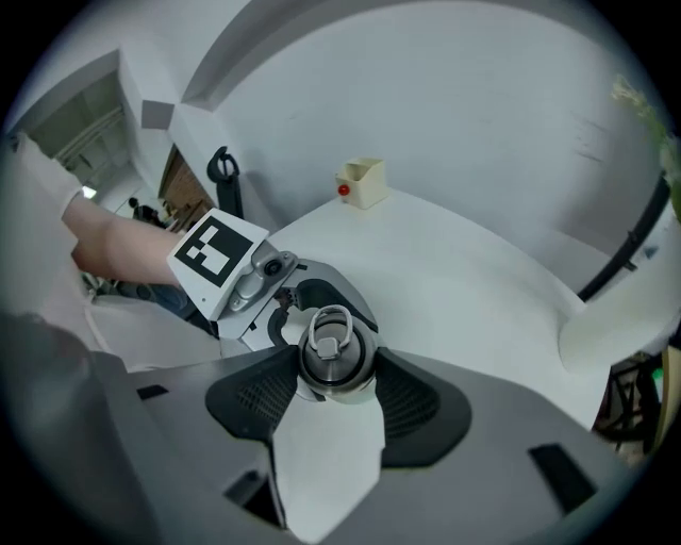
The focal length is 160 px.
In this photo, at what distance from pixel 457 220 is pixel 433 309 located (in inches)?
9.11

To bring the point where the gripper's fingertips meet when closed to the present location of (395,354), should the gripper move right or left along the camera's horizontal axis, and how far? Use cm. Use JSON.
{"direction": "right", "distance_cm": 3.6}

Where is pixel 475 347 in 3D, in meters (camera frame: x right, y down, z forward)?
(0.184, 0.104, 0.170)

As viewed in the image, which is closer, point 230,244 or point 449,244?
point 230,244

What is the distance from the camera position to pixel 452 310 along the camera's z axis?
0.212 meters

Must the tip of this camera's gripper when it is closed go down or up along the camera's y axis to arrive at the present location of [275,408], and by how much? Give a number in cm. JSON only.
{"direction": "down", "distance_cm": 1.8}

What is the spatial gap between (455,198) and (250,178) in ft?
4.078

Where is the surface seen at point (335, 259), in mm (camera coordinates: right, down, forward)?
(-11, -28, 348)

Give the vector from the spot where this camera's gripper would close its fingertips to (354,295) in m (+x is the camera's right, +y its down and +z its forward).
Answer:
(0.021, -0.029, 0.058)

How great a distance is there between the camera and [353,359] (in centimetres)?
8.4

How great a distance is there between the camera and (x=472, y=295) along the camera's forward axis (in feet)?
0.697

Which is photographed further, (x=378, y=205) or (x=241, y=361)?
(x=378, y=205)

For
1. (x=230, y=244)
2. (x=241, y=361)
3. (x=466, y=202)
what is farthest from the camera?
(x=466, y=202)

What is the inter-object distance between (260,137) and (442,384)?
1086 mm

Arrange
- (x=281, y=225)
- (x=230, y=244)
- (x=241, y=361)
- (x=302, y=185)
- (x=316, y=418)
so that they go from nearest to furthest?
(x=241, y=361) < (x=230, y=244) < (x=316, y=418) < (x=302, y=185) < (x=281, y=225)

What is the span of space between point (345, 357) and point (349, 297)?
0.264 feet

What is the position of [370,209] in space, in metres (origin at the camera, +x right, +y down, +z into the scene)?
(0.083, -0.175, 0.427)

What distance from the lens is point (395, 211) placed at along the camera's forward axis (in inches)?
15.40

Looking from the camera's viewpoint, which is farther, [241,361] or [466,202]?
[466,202]

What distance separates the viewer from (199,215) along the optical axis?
174.3 centimetres

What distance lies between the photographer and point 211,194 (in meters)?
1.013

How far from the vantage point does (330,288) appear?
16.9 cm

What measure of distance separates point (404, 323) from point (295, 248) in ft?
1.052

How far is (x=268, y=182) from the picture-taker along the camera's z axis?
3.037 feet

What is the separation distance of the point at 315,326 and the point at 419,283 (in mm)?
218

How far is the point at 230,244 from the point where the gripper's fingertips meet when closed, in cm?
12.4

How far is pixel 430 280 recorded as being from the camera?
253mm
